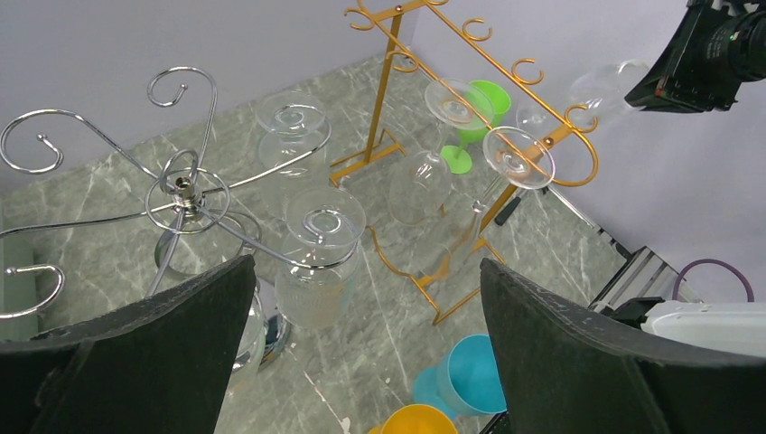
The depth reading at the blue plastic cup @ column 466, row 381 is 486 millimetres.
